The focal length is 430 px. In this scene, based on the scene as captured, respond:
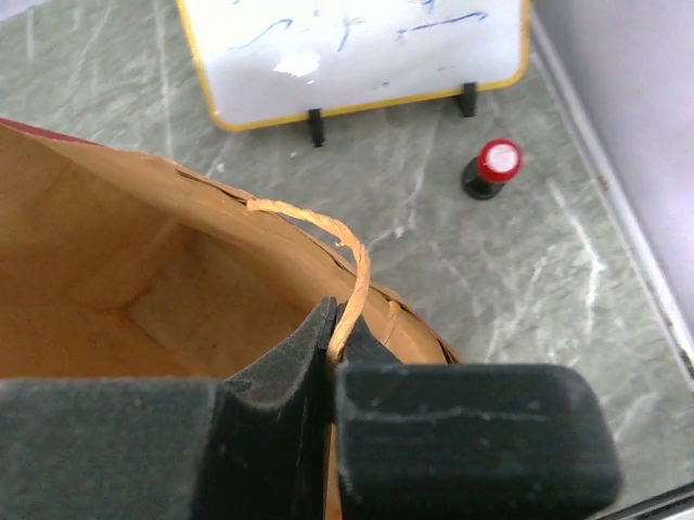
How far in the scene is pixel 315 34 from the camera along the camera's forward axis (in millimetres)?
375

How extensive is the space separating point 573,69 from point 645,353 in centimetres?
29.0

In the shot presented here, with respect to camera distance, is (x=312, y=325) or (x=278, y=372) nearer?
(x=278, y=372)

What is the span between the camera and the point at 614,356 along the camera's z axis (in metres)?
0.400

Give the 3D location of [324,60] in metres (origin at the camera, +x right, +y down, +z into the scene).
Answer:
(-0.028, -0.179, 0.385)

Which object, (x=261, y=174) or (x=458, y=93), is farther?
(x=261, y=174)

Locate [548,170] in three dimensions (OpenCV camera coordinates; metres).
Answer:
(0.190, -0.085, 0.417)

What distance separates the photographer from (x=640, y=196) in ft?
1.407

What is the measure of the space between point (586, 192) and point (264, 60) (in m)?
0.330

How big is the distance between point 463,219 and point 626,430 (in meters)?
0.249

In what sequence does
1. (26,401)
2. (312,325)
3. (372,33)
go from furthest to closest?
(372,33), (312,325), (26,401)

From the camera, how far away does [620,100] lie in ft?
1.338

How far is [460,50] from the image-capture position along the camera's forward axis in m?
0.383

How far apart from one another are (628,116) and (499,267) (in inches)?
7.53

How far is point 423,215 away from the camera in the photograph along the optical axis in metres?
0.421

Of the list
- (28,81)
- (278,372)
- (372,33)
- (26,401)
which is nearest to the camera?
(26,401)

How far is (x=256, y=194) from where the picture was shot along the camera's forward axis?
0.433 meters

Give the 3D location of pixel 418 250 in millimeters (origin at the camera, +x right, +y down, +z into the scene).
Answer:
(62, -6, 419)

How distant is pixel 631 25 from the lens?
0.363 meters

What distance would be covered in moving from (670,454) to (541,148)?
1.018 ft

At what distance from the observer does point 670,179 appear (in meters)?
0.388

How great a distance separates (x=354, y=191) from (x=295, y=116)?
0.091 meters

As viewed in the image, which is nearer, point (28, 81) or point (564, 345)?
point (564, 345)
